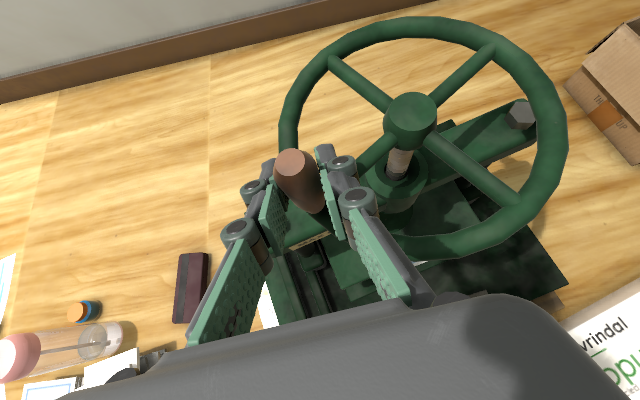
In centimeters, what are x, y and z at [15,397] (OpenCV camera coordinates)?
(-68.9, 44.7, 60.8)

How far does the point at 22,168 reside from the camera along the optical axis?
821mm

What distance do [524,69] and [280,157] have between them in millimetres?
216

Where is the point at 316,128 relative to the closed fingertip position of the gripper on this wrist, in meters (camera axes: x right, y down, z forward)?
(0.002, -0.176, 0.536)

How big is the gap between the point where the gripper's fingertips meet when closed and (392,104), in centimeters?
10.4

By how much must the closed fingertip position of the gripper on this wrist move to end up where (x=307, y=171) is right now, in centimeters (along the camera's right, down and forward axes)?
(0.5, -0.3, -3.0)

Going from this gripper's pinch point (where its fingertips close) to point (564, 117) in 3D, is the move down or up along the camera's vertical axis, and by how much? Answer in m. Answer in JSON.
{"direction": "up", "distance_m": 0.048}

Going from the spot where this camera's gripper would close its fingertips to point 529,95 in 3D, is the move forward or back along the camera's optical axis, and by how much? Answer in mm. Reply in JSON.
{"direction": "forward", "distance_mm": 46}

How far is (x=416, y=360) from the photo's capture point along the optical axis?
0.038 m

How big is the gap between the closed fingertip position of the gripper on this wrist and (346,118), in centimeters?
57.3

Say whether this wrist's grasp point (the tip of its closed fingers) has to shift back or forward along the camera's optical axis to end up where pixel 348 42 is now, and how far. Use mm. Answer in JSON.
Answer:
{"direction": "forward", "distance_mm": 82}

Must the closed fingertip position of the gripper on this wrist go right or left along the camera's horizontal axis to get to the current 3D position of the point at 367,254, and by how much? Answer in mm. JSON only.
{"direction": "right", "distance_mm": 27}

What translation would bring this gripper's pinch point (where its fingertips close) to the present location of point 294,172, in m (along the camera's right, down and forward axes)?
(-0.002, -0.002, -0.033)

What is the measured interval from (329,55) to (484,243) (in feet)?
0.674

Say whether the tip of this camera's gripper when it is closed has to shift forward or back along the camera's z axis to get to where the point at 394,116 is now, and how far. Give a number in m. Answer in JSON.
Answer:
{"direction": "forward", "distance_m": 0.041}

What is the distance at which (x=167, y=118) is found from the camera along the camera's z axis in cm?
79.4

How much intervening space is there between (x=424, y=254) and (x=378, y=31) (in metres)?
0.207

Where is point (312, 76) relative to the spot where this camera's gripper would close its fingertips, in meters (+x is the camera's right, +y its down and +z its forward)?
(0.004, -0.102, 0.078)

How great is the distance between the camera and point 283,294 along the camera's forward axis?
551 millimetres

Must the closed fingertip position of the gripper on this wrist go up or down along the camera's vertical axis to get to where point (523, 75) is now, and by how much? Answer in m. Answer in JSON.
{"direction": "up", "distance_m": 0.088}
